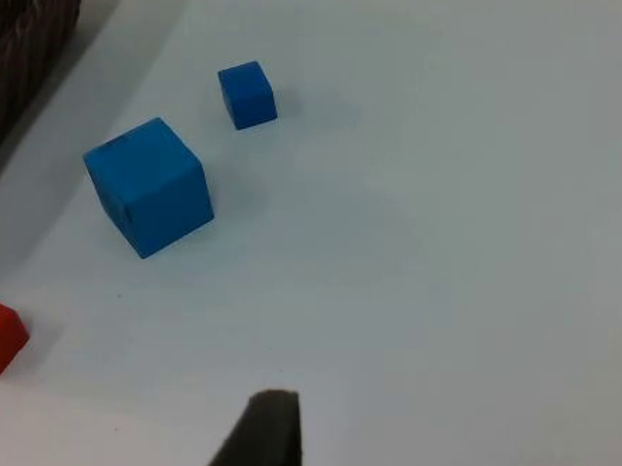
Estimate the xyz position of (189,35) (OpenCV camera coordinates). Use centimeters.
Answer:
(-8.8, -14.5, 62.7)

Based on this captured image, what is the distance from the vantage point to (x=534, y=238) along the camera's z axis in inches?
19.19

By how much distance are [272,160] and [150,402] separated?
177 mm

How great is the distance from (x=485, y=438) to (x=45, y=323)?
9.52 inches

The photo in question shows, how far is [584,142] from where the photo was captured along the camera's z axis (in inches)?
20.99

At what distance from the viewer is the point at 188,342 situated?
46.0cm

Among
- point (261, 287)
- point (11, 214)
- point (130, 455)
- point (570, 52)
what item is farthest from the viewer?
point (570, 52)

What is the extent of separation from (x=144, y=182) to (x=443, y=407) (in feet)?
0.648

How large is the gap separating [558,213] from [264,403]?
0.417 metres

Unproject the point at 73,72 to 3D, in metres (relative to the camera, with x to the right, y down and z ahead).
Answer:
(-0.167, -0.114, 0.608)

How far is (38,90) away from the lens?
59.4cm

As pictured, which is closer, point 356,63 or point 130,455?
point 130,455

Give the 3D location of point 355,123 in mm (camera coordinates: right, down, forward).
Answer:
(29, -72, 558)

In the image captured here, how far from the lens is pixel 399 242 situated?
1.614 ft

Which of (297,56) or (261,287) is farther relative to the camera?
(297,56)

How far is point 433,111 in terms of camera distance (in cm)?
56.1

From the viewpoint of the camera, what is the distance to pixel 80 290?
19.17 inches

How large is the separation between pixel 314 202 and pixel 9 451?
0.214m

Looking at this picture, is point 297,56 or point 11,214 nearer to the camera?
point 11,214

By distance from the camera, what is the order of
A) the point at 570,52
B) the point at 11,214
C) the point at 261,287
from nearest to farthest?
1. the point at 261,287
2. the point at 11,214
3. the point at 570,52

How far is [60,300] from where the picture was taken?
0.483 m

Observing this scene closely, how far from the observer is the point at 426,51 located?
0.600 m
